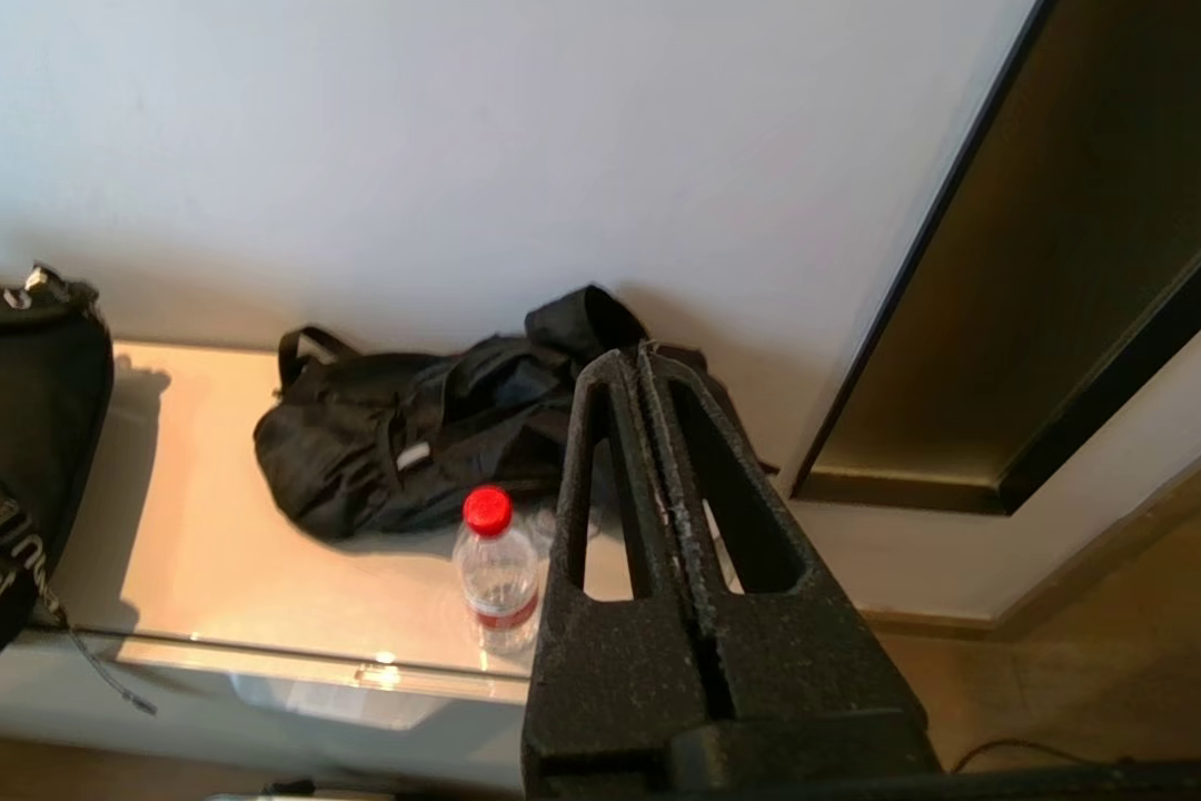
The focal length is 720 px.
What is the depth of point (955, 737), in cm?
129.2
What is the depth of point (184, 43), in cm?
58.7
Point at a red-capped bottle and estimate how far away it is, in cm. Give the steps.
Pixel: (494, 554)
Edges: (461, 580), (536, 557)
Size in the image = √((536 − 461)² + (580 − 557)²) = 78 px
Physical size ≈ 6.0 cm
Distance = focal length × physical size ÷ size in the image = 720 × 6.0 ÷ 78 = 55.4 cm
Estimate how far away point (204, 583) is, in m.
0.705
